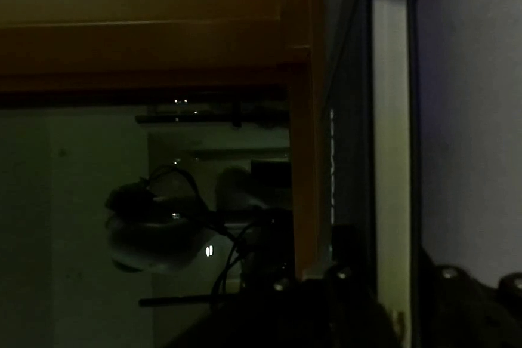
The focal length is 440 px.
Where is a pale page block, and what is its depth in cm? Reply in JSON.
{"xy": [392, 143], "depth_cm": 12.5}
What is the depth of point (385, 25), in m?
0.13
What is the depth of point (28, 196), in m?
3.50
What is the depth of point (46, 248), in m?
3.69
